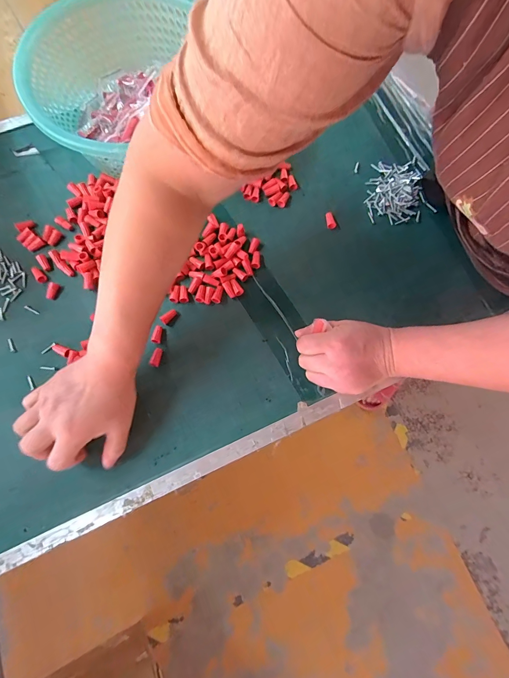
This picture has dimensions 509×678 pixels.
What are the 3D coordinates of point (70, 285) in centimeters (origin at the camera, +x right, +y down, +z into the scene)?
(-25.2, -7.3, 44.4)

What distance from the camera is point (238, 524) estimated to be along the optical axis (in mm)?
1053

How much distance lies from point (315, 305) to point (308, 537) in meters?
0.908

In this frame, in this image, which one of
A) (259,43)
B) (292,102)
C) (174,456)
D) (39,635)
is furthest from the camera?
(39,635)

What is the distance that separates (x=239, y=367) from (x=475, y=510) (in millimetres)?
1119

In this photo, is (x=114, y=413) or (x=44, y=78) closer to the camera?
(x=114, y=413)

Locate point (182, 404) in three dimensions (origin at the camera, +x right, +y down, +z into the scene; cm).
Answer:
(-9.1, 8.3, 41.0)

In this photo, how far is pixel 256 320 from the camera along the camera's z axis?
0.438 meters

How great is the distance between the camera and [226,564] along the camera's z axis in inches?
39.58

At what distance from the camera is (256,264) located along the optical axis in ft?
1.464

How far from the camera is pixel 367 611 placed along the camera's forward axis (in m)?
0.973

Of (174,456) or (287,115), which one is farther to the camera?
(174,456)

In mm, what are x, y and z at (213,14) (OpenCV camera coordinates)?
(-24, -188, 188)

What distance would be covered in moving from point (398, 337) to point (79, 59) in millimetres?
590

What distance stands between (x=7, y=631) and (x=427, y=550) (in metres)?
1.234

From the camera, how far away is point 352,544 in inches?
40.19

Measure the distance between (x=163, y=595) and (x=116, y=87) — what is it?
127.0 centimetres

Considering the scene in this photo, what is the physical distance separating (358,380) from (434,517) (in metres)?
0.976

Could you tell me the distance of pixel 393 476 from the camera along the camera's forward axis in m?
1.094

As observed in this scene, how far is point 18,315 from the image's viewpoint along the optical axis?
1.398ft

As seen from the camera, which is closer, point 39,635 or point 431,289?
point 431,289

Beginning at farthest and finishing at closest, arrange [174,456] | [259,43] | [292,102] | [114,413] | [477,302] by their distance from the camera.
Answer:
[477,302], [174,456], [114,413], [292,102], [259,43]

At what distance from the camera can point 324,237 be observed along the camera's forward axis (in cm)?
46.8
